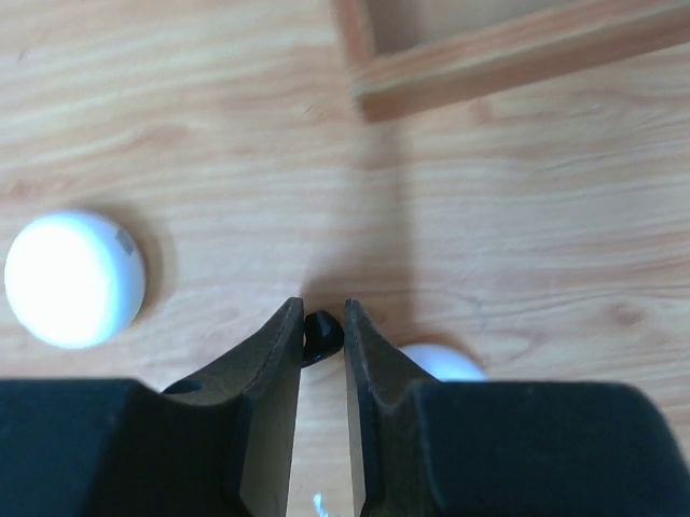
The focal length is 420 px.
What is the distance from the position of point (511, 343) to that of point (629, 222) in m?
0.055

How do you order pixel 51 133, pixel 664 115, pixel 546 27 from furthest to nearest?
pixel 51 133, pixel 664 115, pixel 546 27

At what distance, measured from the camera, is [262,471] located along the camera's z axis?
7.9 cm

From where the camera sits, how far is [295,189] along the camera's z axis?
149 mm

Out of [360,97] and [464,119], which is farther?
[464,119]

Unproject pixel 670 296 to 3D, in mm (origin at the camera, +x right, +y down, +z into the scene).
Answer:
(108, 14, 137)

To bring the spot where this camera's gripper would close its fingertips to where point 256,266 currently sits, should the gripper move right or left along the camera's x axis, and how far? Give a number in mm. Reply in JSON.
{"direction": "left", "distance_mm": 25}

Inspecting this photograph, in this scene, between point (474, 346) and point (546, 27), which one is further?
point (474, 346)

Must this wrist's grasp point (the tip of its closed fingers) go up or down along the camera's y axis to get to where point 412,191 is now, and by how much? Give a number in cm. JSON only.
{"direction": "up", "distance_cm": 4.2}

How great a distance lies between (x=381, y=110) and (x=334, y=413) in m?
0.110

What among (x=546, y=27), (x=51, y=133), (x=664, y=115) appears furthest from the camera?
(x=51, y=133)

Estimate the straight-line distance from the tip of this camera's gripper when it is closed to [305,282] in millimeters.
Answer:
13

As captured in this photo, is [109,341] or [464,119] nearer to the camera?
[464,119]

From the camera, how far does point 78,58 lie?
0.153 metres

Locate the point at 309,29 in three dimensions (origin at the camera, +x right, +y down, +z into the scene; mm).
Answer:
(-11, -76, 140)

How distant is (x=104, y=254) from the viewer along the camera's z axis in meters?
0.143

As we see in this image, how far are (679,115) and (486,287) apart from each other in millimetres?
79

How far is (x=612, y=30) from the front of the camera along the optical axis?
0.302ft

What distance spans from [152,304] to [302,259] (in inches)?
2.49

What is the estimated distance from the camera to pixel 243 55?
0.474 ft

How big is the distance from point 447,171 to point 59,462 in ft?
0.430

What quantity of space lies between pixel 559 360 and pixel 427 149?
0.086 meters

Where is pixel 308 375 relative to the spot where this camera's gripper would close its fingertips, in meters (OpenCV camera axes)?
(-0.006, 0.026, 0.009)

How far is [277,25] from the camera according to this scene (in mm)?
141

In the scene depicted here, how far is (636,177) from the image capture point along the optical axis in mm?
133

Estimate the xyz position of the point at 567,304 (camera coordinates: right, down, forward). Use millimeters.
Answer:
(77, 16, 141)

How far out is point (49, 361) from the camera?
0.174m
